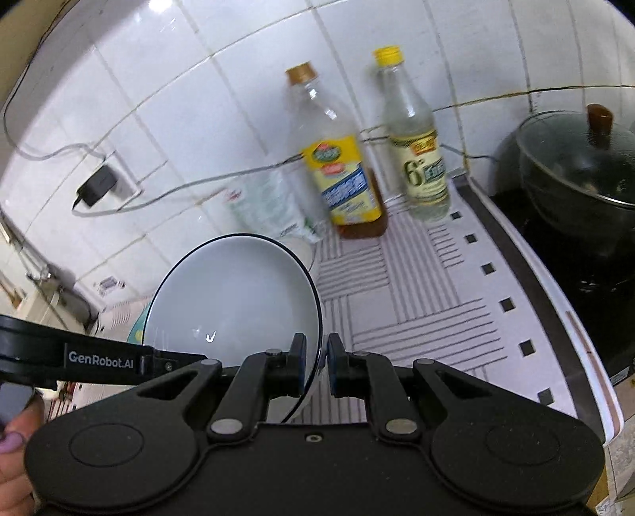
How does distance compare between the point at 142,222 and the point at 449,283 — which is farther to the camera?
the point at 142,222

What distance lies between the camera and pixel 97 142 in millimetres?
371

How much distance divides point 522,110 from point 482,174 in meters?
0.146

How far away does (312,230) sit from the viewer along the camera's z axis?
0.477 metres

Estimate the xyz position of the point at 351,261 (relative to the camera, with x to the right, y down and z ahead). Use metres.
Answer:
(0.054, -0.015, 0.412)

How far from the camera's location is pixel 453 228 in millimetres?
376

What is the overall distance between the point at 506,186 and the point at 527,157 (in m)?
0.205

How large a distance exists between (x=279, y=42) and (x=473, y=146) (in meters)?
0.337

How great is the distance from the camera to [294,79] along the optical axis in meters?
0.294

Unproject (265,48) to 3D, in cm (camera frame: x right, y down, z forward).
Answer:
(-6.4, -29.8, 30.5)

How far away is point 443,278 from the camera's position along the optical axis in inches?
12.98

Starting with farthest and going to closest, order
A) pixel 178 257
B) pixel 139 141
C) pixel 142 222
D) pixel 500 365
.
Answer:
pixel 178 257
pixel 142 222
pixel 139 141
pixel 500 365

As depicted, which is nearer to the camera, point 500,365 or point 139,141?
point 500,365

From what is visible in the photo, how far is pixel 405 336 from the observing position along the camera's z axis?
0.978 feet

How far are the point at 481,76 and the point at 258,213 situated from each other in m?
0.414

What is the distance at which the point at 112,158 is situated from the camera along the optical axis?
0.395 metres

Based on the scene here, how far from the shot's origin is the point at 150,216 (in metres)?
0.490

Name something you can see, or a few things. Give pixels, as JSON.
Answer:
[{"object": "cable", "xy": [180, 187]}]
